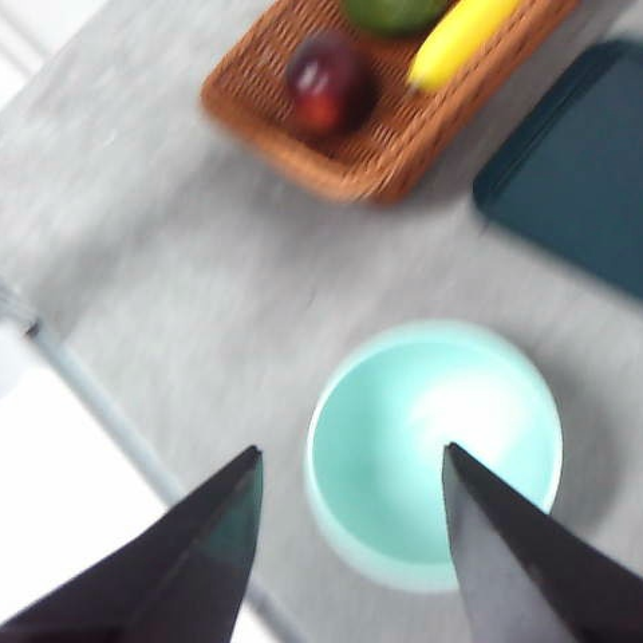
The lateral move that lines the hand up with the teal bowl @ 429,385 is 4.3 cm to the right.
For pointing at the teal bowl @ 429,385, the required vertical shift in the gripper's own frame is down.
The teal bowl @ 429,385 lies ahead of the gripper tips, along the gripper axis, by 19.2 cm.
